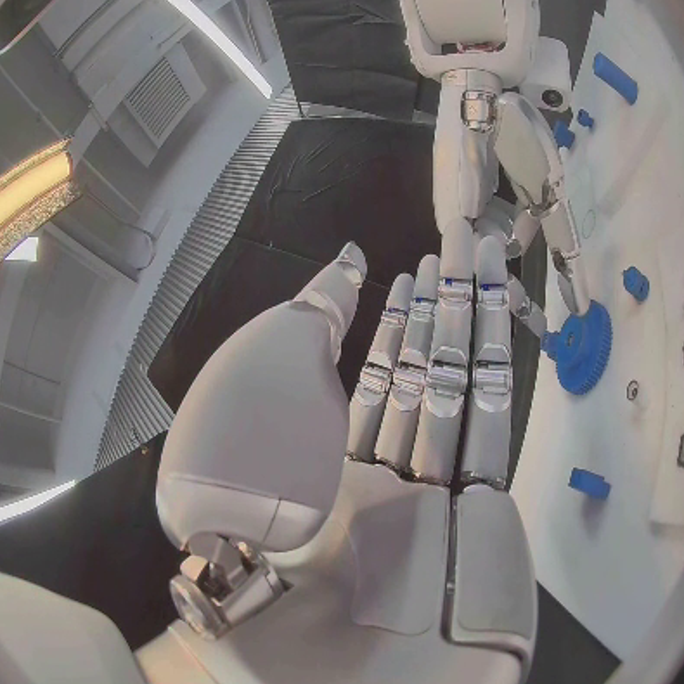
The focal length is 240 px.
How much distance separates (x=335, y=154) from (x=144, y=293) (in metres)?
1.446

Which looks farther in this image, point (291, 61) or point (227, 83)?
point (227, 83)

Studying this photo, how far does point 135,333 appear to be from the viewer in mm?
1222

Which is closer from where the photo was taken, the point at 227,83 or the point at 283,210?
the point at 283,210

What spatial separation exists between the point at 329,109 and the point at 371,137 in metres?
0.402

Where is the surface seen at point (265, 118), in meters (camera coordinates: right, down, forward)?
(-0.588, -1.422, 1.467)

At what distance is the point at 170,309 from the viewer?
116.7 cm

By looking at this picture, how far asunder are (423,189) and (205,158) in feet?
5.405

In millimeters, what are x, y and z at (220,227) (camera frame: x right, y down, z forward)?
(-724, -547, 1220)

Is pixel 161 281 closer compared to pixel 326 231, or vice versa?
pixel 326 231

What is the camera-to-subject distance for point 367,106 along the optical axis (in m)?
1.017

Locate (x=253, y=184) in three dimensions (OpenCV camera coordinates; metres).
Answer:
(-0.533, -0.770, 1.237)

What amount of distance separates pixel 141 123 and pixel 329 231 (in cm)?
178.4

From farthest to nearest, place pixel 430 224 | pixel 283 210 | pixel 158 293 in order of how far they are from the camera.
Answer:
pixel 158 293, pixel 283 210, pixel 430 224

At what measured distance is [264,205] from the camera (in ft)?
3.484

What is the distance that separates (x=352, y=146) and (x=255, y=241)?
0.608 meters

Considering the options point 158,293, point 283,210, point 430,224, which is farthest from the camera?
point 158,293

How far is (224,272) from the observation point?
3.337 ft

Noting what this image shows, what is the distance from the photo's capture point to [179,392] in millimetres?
893

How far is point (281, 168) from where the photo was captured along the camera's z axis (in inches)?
43.39

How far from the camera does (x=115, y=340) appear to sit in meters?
1.165

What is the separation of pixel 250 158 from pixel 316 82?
616mm

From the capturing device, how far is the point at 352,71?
0.904 meters
